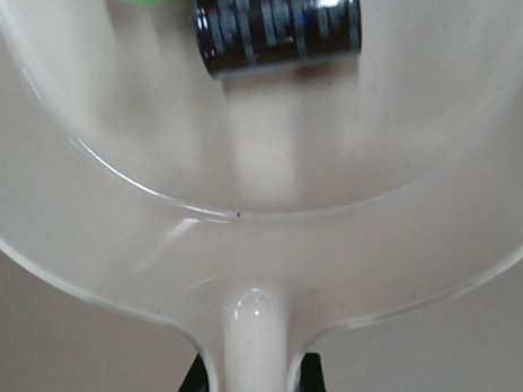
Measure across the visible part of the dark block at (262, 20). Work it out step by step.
Actual size ≈ 5.6 cm
Edge pixels: (195, 33), (359, 3)
Size in the image = √((359 - 195)² + (33 - 3)²) = 167 px
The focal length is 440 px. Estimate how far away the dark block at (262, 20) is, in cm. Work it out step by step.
Depth = focal length × actual size / size in the image = 440 × 5.6 / 167 = 14.8 cm
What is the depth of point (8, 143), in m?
0.15
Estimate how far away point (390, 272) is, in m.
0.13
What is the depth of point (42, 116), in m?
0.17
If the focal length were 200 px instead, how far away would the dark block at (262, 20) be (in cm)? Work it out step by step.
Depth = focal length × actual size / size in the image = 200 × 5.6 / 167 = 6.7 cm
